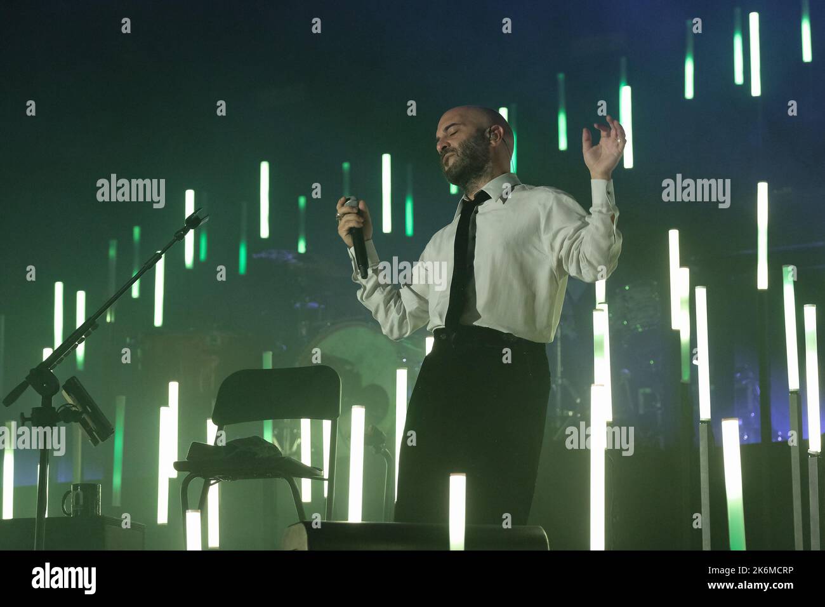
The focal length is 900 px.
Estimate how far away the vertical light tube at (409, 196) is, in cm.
453.5
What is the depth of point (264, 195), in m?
4.098
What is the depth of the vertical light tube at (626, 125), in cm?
346.5
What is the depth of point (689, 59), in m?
3.855
